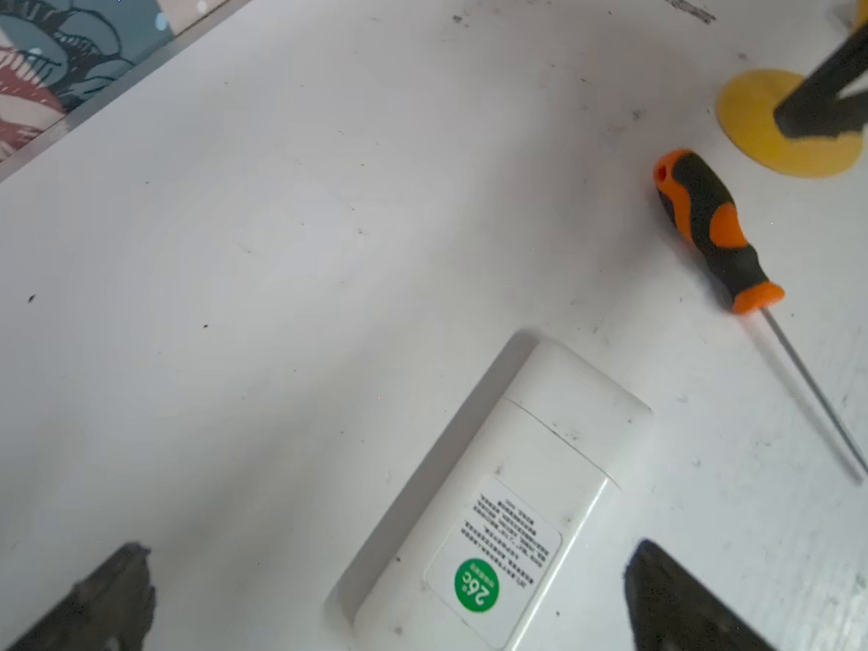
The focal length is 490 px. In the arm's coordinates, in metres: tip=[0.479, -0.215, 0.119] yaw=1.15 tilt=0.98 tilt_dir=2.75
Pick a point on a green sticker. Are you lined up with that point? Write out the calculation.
Green sticker: at (477, 583)
Where the gripper would land if it went straight down: (389, 574)
Error right in the picture: about 0.030 m
Error up in the picture: about -0.003 m
Picture right, in the arm's axes = (cos(yaw), sin(yaw)) = (cos(1.15), sin(1.15)) = (0.408, 0.913)
Picture up, in the arm's axes = (-sin(yaw), cos(yaw)) = (-0.913, 0.408)
Move = error right * picture right + error up * picture up = 0.030 * (0.408, 0.913) + (-0.003) * (-0.913, 0.408) = (0.015, 0.026) m
New position = tip + move = (0.479, -0.215) + (0.015, 0.026) = (0.494, -0.189) m
Length of the move = sqrt(0.015^2 + 0.026^2) = 0.030 m
Lined up (within 0.02 m)? 0.030 >= 0.02, so no
